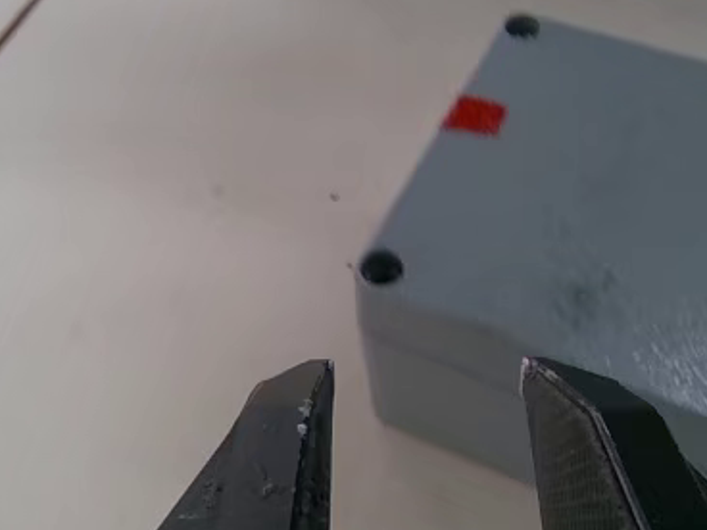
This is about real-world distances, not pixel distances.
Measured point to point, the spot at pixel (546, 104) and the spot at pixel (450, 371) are 5.5 cm apart.
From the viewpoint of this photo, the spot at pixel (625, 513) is 6.4 cm away.
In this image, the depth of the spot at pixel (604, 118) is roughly 14.6 cm.
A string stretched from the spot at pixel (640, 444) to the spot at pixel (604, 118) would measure 9.0 cm.
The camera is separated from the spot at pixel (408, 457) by 16.5 cm.
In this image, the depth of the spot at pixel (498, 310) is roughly 12.3 cm.
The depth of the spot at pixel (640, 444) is 7.1 cm.
